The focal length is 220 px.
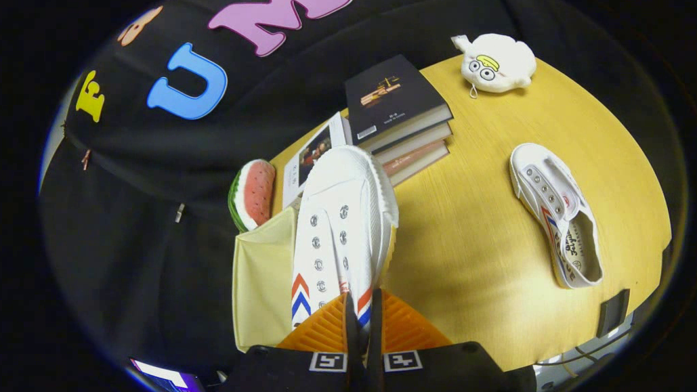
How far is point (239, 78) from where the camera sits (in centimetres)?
57.8

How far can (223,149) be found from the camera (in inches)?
31.54

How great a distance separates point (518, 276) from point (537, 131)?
294 mm

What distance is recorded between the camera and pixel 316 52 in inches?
21.68

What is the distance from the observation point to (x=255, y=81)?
605 mm

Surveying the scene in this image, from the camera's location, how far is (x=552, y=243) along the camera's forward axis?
189 millimetres

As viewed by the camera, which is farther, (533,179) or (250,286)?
(250,286)

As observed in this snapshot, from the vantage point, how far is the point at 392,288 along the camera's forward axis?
1.115 feet

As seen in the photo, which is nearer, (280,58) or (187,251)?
(280,58)

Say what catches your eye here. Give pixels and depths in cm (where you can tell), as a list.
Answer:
- yellow wooden table (488, 238): 27.6 cm
- white plush toy (496, 62): 28.3 cm
- picture book (315, 156)
- watermelon slice toy (252, 193): 63.0 cm
- pale yellow storage box (262, 278): 37.5 cm
- white canvas shoe (341, 224)

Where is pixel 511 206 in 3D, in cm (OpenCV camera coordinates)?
(24.6, 1.5, 27.1)

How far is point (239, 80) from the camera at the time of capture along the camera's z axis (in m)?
0.585

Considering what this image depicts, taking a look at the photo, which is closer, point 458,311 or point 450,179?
point 458,311

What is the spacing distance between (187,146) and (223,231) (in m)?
0.566

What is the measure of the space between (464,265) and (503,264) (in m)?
0.061

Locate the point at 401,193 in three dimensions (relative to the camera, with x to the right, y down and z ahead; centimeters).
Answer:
(10.1, -0.5, 41.7)

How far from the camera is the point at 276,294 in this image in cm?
37.7

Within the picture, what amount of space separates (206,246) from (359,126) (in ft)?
3.436
